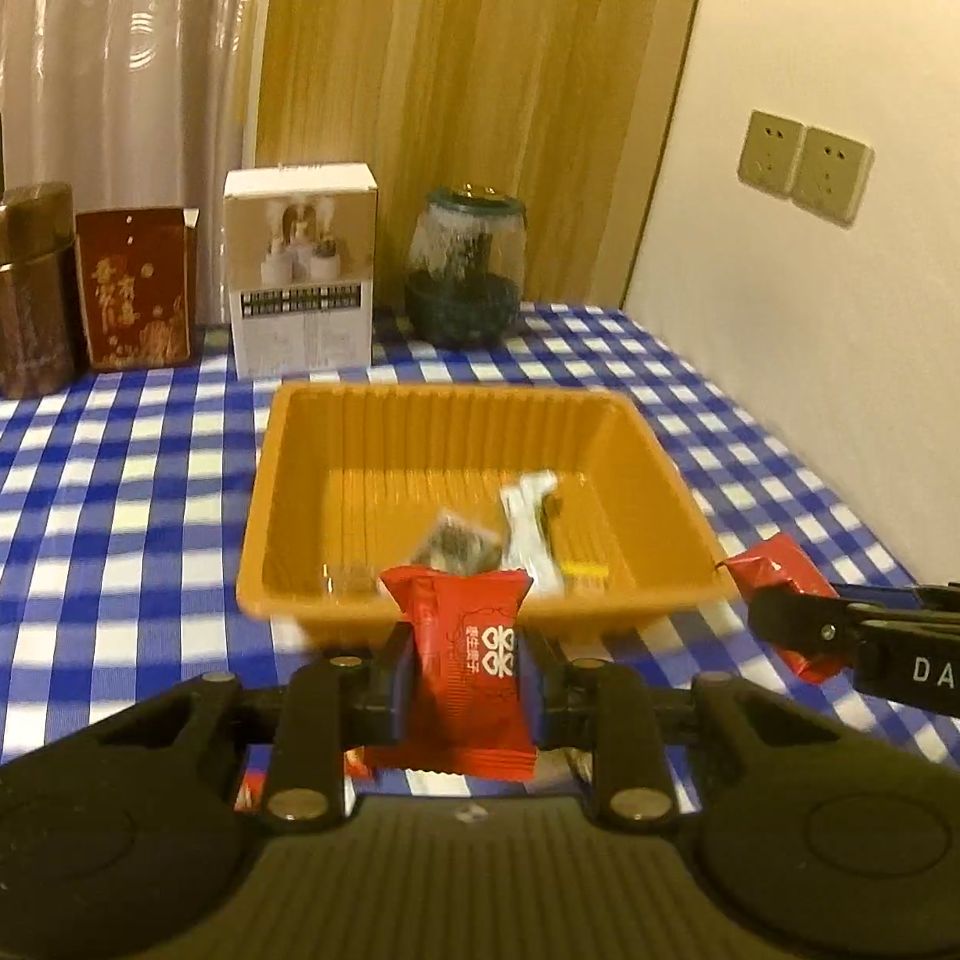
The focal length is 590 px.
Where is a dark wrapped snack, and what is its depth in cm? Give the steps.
Pixel: (458, 544)
Edges: (426, 537), (501, 555)
Size in pixels = sqrt((501 - 426)^2 + (555 - 537)^2) = 77 px
Real size ≈ 4.8 cm
Depth = focal length * real size / size in pixels = 590 * 4.8 / 77 = 36.8 cm
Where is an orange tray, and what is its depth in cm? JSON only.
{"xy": [298, 470], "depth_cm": 37.2}
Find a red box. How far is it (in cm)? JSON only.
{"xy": [134, 290], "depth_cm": 44.5}
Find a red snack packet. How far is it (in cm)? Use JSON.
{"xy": [466, 674], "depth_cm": 14.0}
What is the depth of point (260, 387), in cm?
50.9
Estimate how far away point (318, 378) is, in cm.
52.9
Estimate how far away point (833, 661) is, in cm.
16.2
